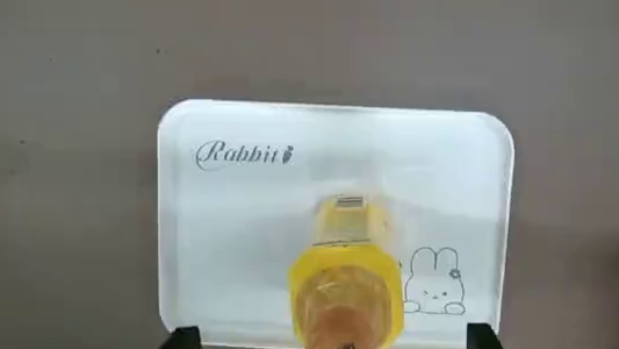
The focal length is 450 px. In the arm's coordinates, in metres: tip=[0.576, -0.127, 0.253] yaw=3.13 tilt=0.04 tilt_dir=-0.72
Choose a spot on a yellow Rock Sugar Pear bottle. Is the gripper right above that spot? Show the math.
Yellow Rock Sugar Pear bottle: at (340, 290)
Spot straight below the gripper: (349, 268)
Gap right in the image ≈ -0.004 m
Gap up in the image ≈ -0.008 m
Image right, in the arm's axes = (cos(yaw), sin(yaw)) = (cos(3.13), sin(3.13)) = (-1.000, 0.012)
Image up, in the arm's axes = (-sin(yaw), cos(yaw)) = (-0.012, -1.000)
Move = gap right × image right + gap up × image up = -0.004 × (-1.000, 0.012) + (-0.008) × (-0.012, -1.000) = (0.004, 0.008) m
Target = tip + move = (0.576, -0.127) + (0.004, 0.008) = (0.580, -0.119) m
Length of the move = √(0.004² + 0.008²) = 0.009 m
Lined up (within 0.02 m)? 0.009 < 0.02, so yes
